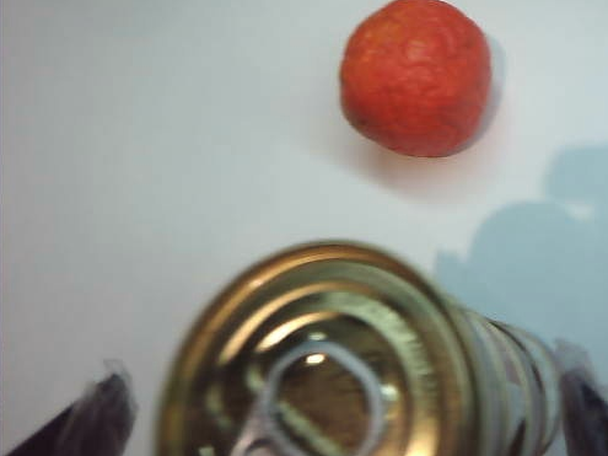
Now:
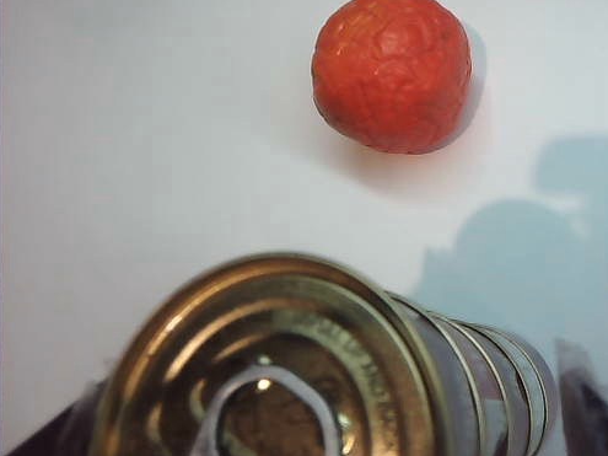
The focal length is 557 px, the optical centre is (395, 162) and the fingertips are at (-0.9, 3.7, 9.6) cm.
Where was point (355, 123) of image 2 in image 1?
[380, 127]
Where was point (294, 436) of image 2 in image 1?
[343, 404]
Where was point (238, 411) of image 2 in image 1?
[294, 381]
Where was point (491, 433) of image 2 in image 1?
[513, 412]
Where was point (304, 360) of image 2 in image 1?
[353, 336]
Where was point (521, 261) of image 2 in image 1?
[533, 262]
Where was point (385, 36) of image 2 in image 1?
[411, 44]
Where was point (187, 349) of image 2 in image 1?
[246, 326]
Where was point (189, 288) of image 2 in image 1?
[250, 271]
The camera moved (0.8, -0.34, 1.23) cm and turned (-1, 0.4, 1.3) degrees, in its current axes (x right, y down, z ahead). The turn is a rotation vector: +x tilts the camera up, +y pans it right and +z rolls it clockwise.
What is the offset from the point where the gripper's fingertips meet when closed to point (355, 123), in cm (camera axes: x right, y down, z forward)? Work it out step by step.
Same point in image 1: (380, 127)
Lens distortion: small
With the camera's turn undone = (380, 127) rotated by (1, -0.4, -1.3) degrees = (375, 118)
Disparity in x = 375 − 355 = 20 px
Pixels from centre = 375 − 395 = -20 px
Depth = (focal length × move right − pixels from centre × move ahead) / disparity = (557 × 0.8 − (-20) × 1.23) / 20 = (445.6 − (-24.6)) / 20 = 470.2 / 20 = 23.5 cm
Right of the camera = (x − centre x) × depth / focal length = (355 − 395) × 23.5 / 557 = -1.7 cm
Down from the camera = (y − centre y) × depth / focal length = (123 − 162) × 23.5 / 557 = -1.6 cm
Offset = (right, down, depth) − fingertips = (-1.7, -1.6, 23.5) − (-0.9, 3.7, 9.6) = (-0.8, -5.3, 13.9) cm
Would the fingertips close on that exact spot? no
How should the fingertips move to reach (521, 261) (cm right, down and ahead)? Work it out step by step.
Same point in image 1: (533, 262)
Lens distortion: small
With the camera's turn undone = (533, 262) rotated by (1, -0.4, -1.3) degrees = (531, 249)
Disparity in y = 249 − 261 = -12 px
Pixels from centre = 249 − 162 = 87 px
Depth = (focal length × move down − pixels from centre × move ahead) / disparity = (557 × (-0.34) − 87 × 1.23) / (-12) = (-189.38 − 107.01) / (-12) = -296.39 / (-12) = 24.7 cm
Right of the camera = (x − centre x) × depth / focal length = (521 − 395) × 24.7 / 557 = 5.6 cm
Down from the camera = (y − centre y) × depth / focal length = (261 − 162) × 24.7 / 557 = 4.4 cm
Offset = (right, down, depth) − fingertips = (5.6, 4.4, 24.7) − (-0.9, 3.7, 9.6) = (6.5, 0.7, 15.1) cm
Would the fingertips close on that exact spot? no
